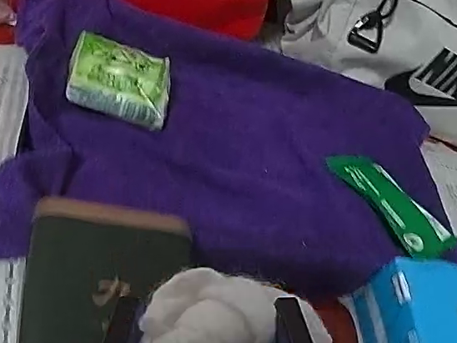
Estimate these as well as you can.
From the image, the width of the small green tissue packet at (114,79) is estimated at 72 mm.
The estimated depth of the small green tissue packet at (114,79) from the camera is 345 mm.
